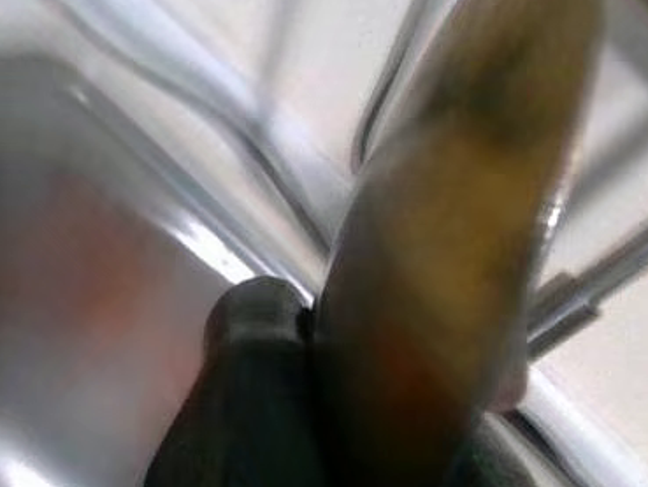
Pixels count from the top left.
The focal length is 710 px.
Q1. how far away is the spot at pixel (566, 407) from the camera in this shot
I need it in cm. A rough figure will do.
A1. 42

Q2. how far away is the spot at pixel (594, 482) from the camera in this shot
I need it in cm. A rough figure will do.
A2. 42

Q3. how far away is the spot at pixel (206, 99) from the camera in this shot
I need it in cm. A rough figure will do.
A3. 39

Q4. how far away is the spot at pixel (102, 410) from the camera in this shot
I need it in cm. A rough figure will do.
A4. 34

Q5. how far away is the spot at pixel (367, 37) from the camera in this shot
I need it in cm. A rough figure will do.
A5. 38

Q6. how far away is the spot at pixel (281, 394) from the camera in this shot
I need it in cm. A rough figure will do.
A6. 7

